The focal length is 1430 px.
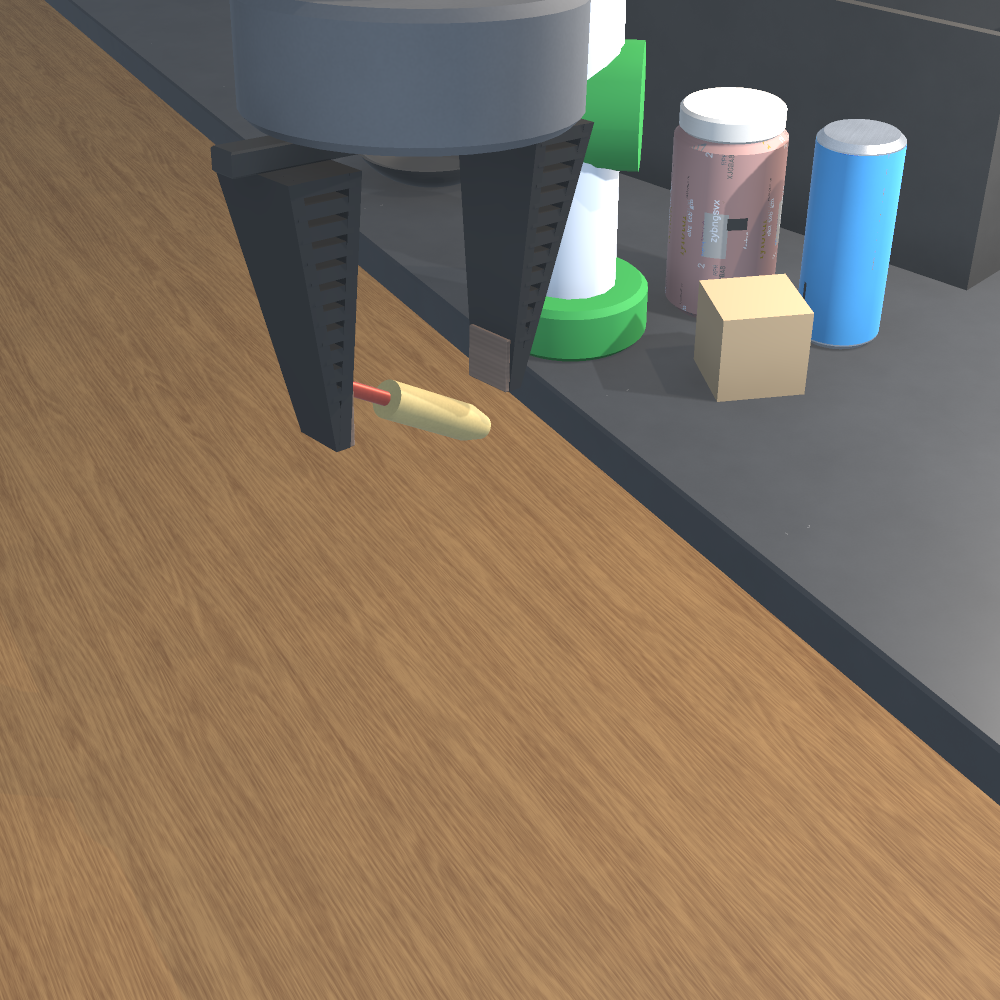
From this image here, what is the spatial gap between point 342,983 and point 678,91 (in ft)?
2.626

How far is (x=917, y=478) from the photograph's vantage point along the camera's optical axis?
0.786 m

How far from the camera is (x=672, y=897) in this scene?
4.359 ft

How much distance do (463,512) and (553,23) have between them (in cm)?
154.3

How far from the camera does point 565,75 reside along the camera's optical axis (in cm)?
32.4

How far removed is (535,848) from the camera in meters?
1.380

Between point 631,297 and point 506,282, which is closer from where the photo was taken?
point 506,282

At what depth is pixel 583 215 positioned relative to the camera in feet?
2.834

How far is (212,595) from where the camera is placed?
1.714 meters

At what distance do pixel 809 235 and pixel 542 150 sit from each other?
55.5 centimetres

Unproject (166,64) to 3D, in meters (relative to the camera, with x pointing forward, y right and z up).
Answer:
(1.411, -0.329, 0.429)

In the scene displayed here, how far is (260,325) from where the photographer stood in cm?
229.2

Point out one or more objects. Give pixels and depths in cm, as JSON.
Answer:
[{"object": "jar", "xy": [725, 189], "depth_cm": 88.5}, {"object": "plug", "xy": [424, 410], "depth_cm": 38.2}]

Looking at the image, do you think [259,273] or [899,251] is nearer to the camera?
[259,273]

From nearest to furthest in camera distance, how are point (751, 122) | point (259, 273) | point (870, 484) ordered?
point (259, 273) → point (870, 484) → point (751, 122)

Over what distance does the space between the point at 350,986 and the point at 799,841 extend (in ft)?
1.476

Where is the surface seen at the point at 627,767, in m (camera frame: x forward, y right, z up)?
(1.468, 0.131, -0.274)

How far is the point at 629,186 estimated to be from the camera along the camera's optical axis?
1136 millimetres
